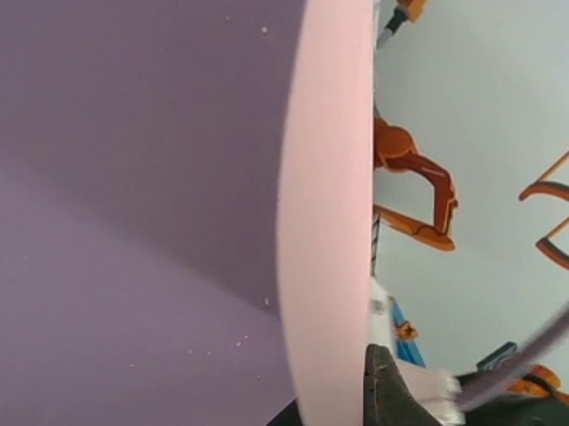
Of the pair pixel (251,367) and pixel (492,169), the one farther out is pixel (492,169).
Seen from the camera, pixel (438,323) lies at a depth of 88.0 centimetres.
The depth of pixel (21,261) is 25.8 centimetres.
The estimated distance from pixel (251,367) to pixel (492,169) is 55.9 centimetres.
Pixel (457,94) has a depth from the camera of 72.1 centimetres.
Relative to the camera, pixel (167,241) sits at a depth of 26.4 centimetres.
